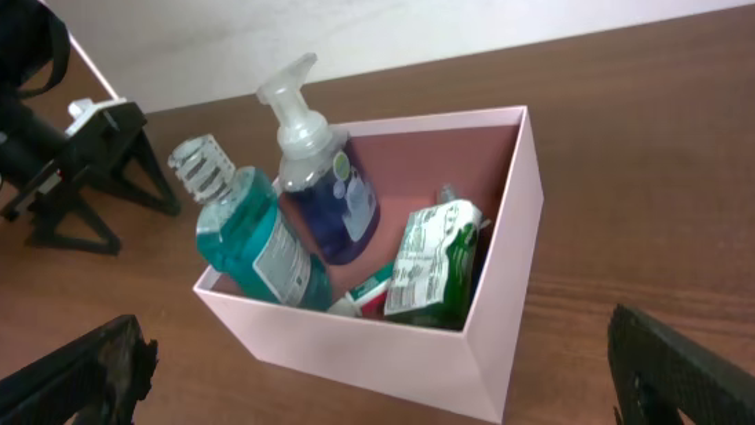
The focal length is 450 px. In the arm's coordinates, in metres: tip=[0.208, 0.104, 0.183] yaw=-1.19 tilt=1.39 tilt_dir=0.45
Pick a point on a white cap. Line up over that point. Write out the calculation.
White cap: pixel (305, 134)
Spot straight below the gripper: below the picture
Gap right in the picture ≈ -0.073 m
Gap up in the picture ≈ 0.243 m
Picture right, in the arm's axes = (cos(yaw), sin(yaw)) = (cos(-1.19), sin(-1.19)) = (0.372, -0.928)
Picture up, in the arm's axes = (-sin(yaw), cos(yaw)) = (0.928, 0.372)
Move = gap right × picture right + gap up × picture up = -0.073 × (0.372, -0.928) + 0.243 × (0.928, 0.372) = (0.198, 0.158) m
Goal = tip + move = (0.208, 0.104) + (0.198, 0.158) = (0.406, 0.262) m
Distance to move = √(0.198² + 0.158²) = 0.253 m
Lined up before the move (within 0.02 m)? 0.253 ≥ 0.02, so no
